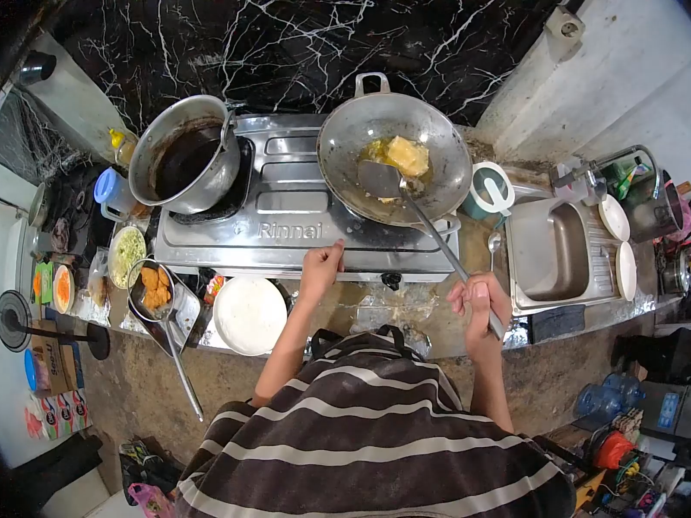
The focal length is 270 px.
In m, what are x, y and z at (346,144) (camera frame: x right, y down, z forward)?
(0.001, -0.231, 0.500)

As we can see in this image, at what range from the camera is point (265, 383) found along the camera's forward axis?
0.397 metres

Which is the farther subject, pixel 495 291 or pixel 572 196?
pixel 572 196

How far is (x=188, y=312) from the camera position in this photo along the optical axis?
0.623 meters

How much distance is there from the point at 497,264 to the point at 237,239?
0.645 m

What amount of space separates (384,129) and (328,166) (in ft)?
0.584

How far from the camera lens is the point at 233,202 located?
53.5cm

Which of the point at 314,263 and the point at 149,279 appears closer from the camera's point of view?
the point at 314,263

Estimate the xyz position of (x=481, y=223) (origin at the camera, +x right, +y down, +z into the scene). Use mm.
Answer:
(373, -98, 655)

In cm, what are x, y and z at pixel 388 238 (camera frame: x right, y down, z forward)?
(8.4, -4.1, 52.2)

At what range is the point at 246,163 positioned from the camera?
1.791 ft

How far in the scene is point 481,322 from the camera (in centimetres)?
25.4

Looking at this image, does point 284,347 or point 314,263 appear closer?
point 284,347

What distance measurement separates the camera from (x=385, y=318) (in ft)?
2.021

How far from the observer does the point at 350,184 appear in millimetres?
479

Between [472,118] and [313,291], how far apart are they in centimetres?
60.2

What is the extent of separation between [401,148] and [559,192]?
2.025 ft

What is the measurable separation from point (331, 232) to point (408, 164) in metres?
0.211

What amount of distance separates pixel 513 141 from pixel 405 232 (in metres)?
0.429

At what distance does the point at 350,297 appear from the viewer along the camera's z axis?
24.67 inches

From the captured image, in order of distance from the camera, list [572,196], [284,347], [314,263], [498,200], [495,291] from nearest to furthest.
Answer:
1. [495,291]
2. [284,347]
3. [314,263]
4. [498,200]
5. [572,196]

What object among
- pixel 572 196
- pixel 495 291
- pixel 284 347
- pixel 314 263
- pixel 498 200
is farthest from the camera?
pixel 572 196

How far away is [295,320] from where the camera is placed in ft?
1.400
